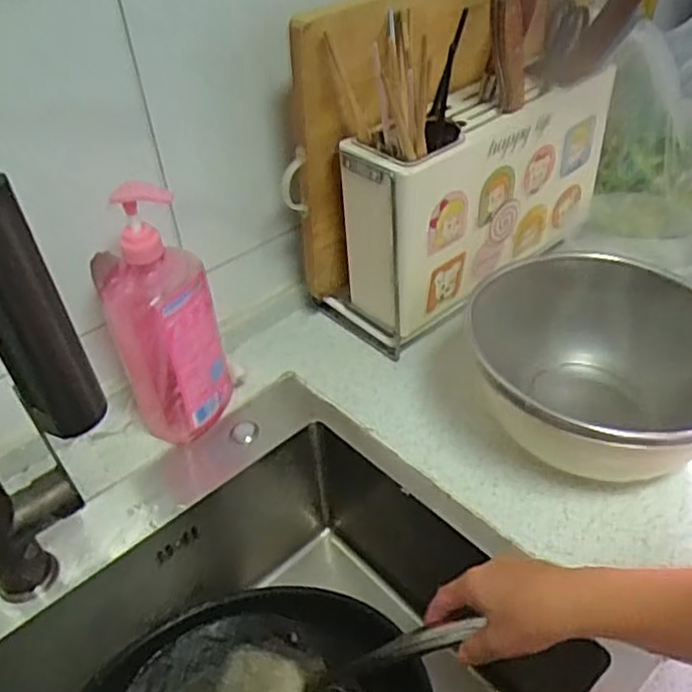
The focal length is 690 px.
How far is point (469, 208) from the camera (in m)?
0.743
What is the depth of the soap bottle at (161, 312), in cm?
63.7
